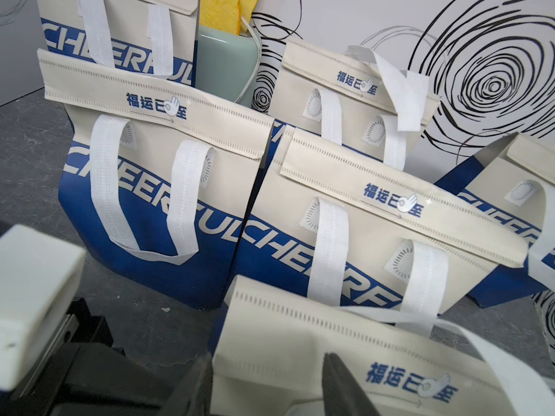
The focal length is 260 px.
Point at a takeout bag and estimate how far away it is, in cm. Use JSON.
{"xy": [542, 188], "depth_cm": 32.7}
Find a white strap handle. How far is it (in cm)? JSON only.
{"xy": [195, 155], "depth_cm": 20.4}
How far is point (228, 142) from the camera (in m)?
0.211
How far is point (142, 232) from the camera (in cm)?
26.5
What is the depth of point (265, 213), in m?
0.237
